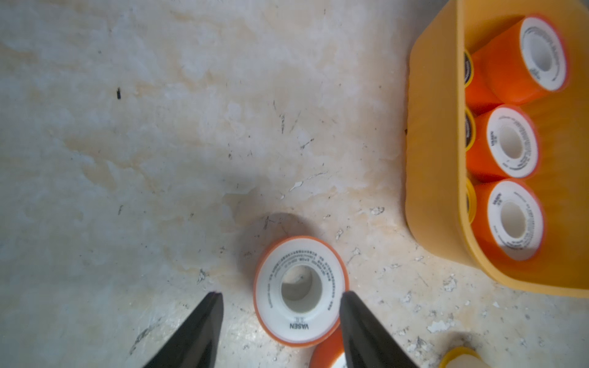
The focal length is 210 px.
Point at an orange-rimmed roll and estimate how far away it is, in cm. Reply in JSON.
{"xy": [504, 152], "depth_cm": 20.6}
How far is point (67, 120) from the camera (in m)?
0.16
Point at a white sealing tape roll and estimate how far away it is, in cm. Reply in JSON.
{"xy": [301, 282], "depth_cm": 17.3}
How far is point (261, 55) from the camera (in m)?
0.20
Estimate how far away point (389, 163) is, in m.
0.20
